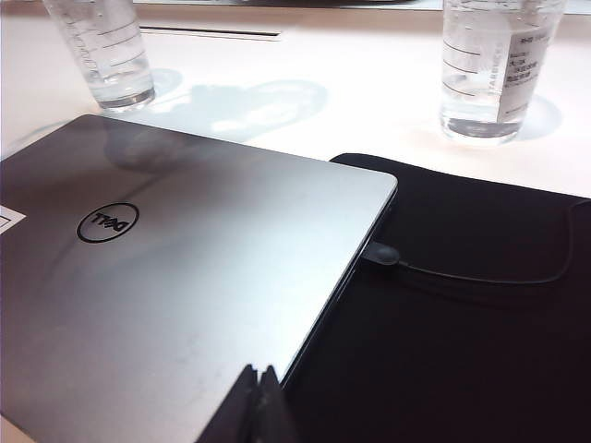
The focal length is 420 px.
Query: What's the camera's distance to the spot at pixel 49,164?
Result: 34.0 cm
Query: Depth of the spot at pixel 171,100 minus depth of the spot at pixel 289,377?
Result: 28.3 cm
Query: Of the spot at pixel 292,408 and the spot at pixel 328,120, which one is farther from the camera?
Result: The spot at pixel 328,120
